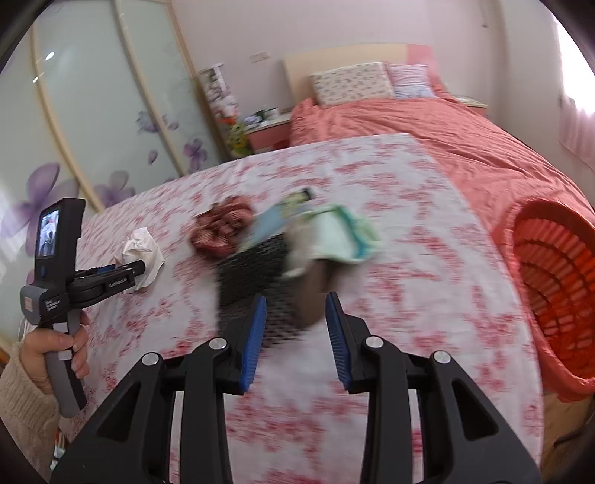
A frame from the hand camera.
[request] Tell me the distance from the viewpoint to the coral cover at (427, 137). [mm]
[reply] 937 mm
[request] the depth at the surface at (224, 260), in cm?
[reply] 23.6 cm
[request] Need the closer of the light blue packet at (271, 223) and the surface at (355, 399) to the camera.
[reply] the surface at (355, 399)
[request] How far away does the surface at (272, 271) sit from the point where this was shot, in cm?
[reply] 18.2 cm
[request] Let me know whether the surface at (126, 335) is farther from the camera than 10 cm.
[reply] yes
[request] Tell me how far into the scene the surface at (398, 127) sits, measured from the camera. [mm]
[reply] 1073 mm
